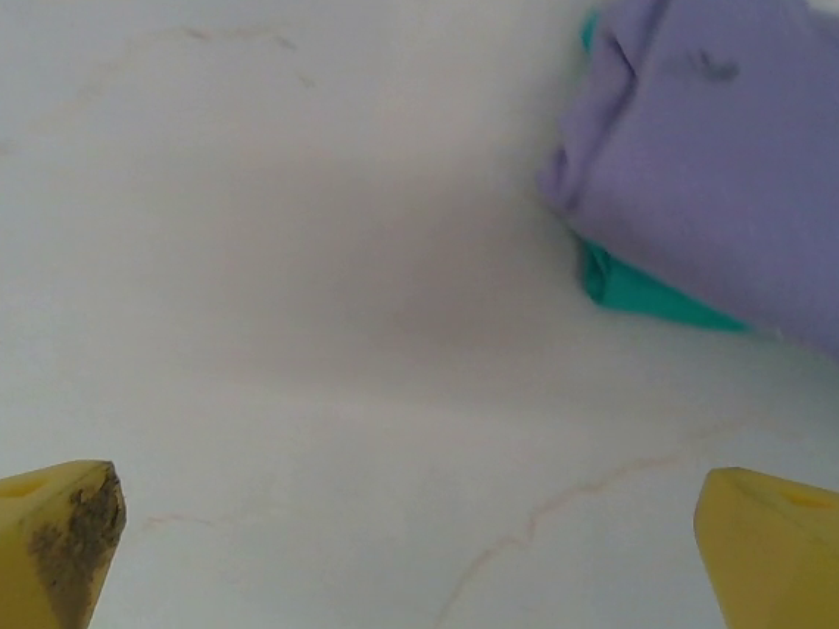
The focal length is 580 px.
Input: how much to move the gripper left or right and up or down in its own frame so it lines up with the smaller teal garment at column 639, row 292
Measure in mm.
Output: 88 right, 28 down
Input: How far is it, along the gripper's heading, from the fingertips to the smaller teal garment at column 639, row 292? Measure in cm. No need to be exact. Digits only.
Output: 13
